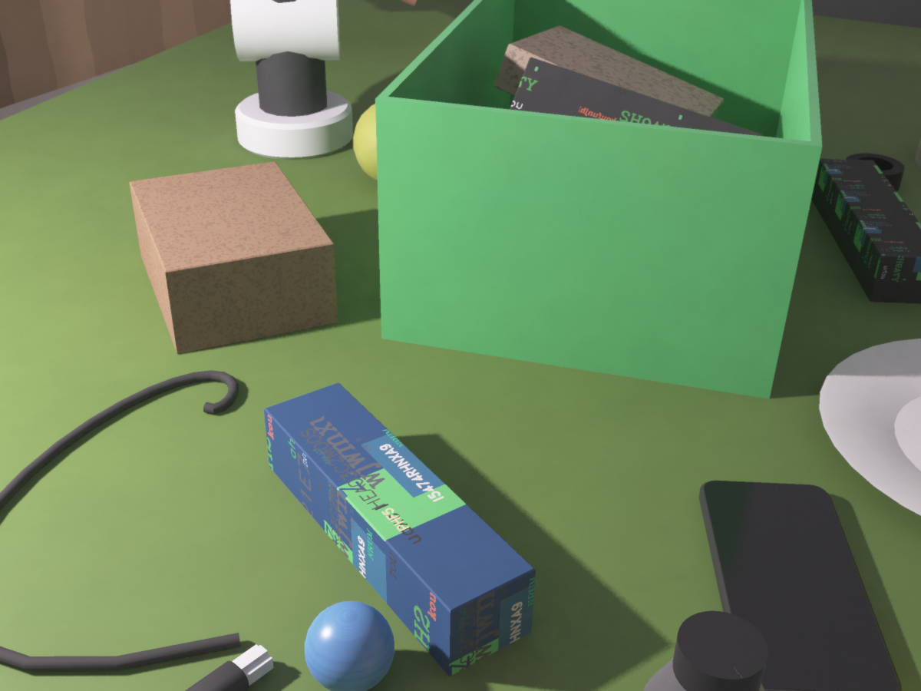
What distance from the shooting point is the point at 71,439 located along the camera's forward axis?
62.0 cm

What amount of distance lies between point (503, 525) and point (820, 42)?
102.2 cm

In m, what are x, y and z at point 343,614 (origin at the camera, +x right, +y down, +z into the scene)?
(-0.051, 0.117, 0.462)

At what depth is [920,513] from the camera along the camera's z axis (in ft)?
1.848

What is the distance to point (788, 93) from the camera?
875 millimetres

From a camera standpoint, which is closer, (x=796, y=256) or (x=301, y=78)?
(x=796, y=256)

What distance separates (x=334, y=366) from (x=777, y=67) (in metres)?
0.502

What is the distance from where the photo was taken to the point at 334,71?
1.223 m

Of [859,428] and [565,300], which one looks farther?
[565,300]

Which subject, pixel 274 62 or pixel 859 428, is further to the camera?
pixel 274 62

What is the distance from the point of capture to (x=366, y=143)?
2.991ft

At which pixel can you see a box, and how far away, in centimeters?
[871, 228], 80.4 centimeters

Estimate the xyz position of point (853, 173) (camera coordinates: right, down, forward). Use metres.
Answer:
(0.331, -0.144, 0.894)

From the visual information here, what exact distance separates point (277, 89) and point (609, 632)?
0.651m

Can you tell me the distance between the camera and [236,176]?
804 mm

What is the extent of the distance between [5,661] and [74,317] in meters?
0.319

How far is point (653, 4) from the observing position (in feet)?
3.063

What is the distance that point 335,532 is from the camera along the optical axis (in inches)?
21.70
